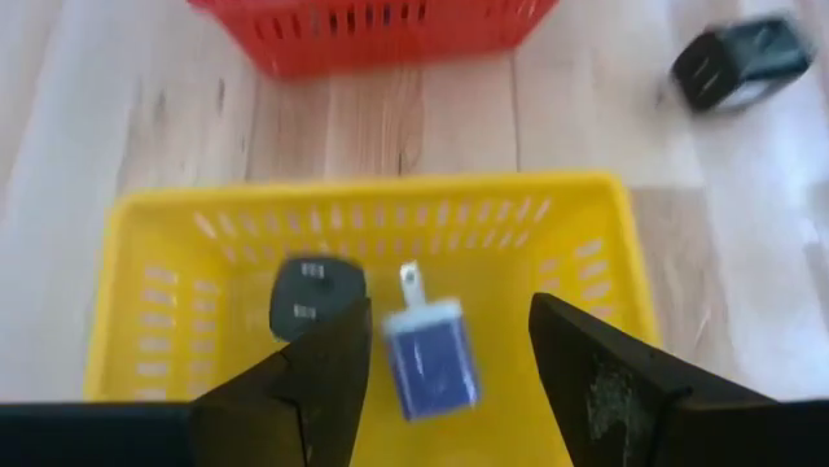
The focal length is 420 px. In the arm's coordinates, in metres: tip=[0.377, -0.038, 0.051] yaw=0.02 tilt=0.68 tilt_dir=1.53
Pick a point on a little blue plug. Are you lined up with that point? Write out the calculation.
Little blue plug: pixel (430, 353)
Where the gripper would land if it went straight down: (444, 325)
Offset right in the image ≈ -0.005 m
Offset up in the image ≈ -0.008 m
Image right, in the arm's axes = (cos(yaw), sin(yaw)) = (cos(0.02), sin(0.02)) = (1.000, 0.020)
Image up, in the arm's axes = (-sin(yaw), cos(yaw)) = (-0.020, 1.000)
Move = offset right × image right + offset up × image up = -0.005 × (1.000, 0.020) + (-0.008) × (-0.020, 1.000) = (-0.005, -0.008) m
Goal = tip + move = (0.377, -0.038) + (-0.005, -0.008) = (0.372, -0.046) m
Distance to move = √((-0.005)² + (-0.008)²) = 0.009 m
Lined up (within 0.02 m)? 0.009 < 0.02, so yes
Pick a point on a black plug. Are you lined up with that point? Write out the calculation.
Black plug: pixel (308, 293)
Where the gripper would land if it went straight down: (444, 325)
Offset right in the image ≈ -0.044 m
Offset up in the image ≈ 0.009 m
Image right, in the arm's axes = (cos(yaw), sin(yaw)) = (cos(0.02), sin(0.02)) = (1.000, 0.020)
Image up, in the arm's axes = (-sin(yaw), cos(yaw)) = (-0.020, 1.000)
Move = offset right × image right + offset up × image up = -0.044 × (1.000, 0.020) + 0.009 × (-0.020, 1.000) = (-0.044, 0.008) m
Goal = tip + move = (0.377, -0.038) + (-0.044, 0.008) = (0.333, -0.030) m
Distance to move = √((-0.044)² + 0.008²) = 0.045 m
Lined up (within 0.02 m)? 0.045 ≥ 0.02, so no
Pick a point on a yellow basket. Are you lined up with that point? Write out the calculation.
Yellow basket: pixel (169, 221)
Where the gripper would land if it went straight down: (444, 325)
Offset right in the image ≈ -0.085 m
Offset up in the image ≈ 0.030 m
Image right, in the arm's axes = (cos(yaw), sin(yaw)) = (cos(0.02), sin(0.02)) = (1.000, 0.020)
Image up, in the arm's axes = (-sin(yaw), cos(yaw)) = (-0.020, 1.000)
Move = offset right × image right + offset up × image up = -0.085 × (1.000, 0.020) + 0.030 × (-0.020, 1.000) = (-0.086, 0.028) m
Goal = tip + move = (0.377, -0.038) + (-0.086, 0.028) = (0.291, -0.010) m
Distance to move = √((-0.086)² + 0.028²) = 0.090 m
Lined up (within 0.02 m)? 0.090 ≥ 0.02, so no
